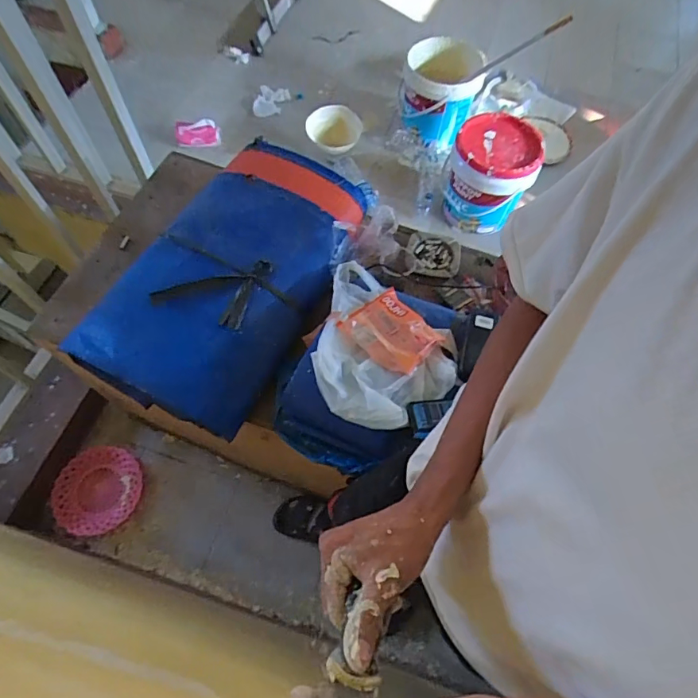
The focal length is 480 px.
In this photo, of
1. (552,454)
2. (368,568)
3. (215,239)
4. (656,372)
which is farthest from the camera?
(215,239)

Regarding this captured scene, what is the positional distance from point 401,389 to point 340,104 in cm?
129.4

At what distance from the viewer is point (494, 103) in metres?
2.085

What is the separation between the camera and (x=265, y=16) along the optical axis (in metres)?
2.064

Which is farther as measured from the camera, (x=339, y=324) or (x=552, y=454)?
(x=339, y=324)

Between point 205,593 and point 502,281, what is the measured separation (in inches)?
39.61

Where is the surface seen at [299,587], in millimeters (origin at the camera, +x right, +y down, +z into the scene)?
(-123, 590, 1192)

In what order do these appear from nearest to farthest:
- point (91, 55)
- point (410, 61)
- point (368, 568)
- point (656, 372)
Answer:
point (656, 372), point (368, 568), point (91, 55), point (410, 61)

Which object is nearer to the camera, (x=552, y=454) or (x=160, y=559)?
(x=552, y=454)

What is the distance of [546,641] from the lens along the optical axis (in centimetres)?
29.1

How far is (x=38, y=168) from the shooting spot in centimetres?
152.9

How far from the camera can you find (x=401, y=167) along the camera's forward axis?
70.46 inches

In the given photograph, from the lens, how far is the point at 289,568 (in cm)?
120.7

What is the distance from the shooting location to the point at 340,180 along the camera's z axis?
37.14 inches

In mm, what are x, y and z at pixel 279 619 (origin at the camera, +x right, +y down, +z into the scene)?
(-168, 652, 1163)

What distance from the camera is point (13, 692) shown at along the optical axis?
0.503 meters

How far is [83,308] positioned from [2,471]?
576mm

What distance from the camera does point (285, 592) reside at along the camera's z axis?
1.187 metres

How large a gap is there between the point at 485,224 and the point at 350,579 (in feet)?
4.869

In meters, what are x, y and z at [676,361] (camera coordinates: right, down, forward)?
(0.139, 0.005, 0.205)

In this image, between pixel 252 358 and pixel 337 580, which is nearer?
pixel 337 580

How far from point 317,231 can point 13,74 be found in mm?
960

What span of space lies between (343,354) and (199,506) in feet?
2.375
